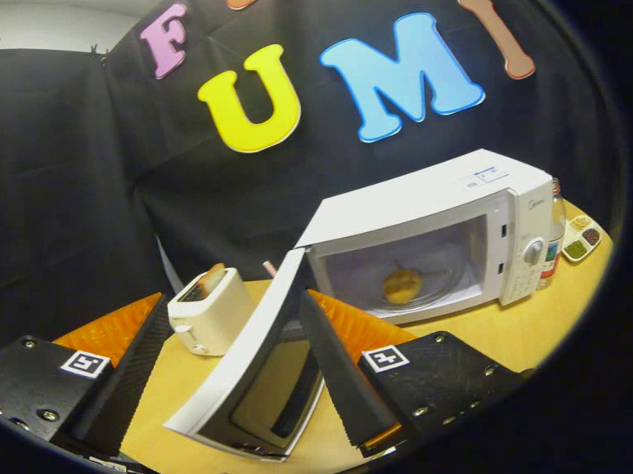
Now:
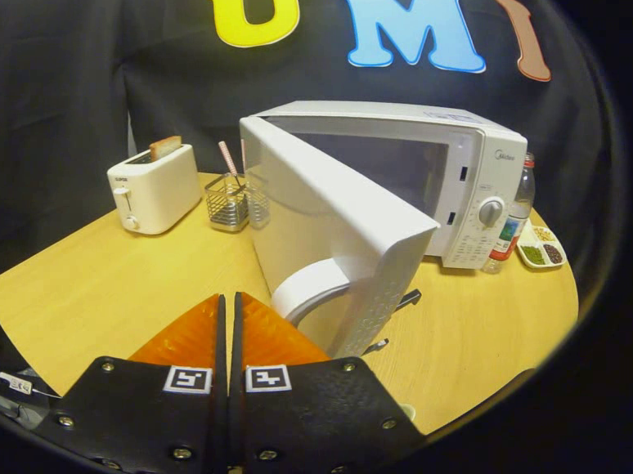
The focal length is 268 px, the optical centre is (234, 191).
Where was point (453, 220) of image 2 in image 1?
[503, 268]
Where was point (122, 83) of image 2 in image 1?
[141, 206]
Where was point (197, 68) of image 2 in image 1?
[213, 179]
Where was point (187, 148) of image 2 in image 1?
[232, 272]
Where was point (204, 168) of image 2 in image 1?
[247, 277]
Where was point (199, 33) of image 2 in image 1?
[205, 143]
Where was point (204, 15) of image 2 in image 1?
[203, 120]
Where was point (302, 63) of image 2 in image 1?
[315, 153]
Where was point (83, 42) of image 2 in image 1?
[90, 168]
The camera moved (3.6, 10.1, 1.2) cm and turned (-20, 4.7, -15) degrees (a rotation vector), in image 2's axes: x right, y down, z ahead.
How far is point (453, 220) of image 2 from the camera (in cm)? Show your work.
Same point in image 1: (503, 268)
Lens distortion: too large to triangulate
Depth: about 29.5 cm
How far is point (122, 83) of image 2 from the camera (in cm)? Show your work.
Same point in image 1: (141, 206)
Lens distortion: too large to triangulate
Depth: about 91.9 cm
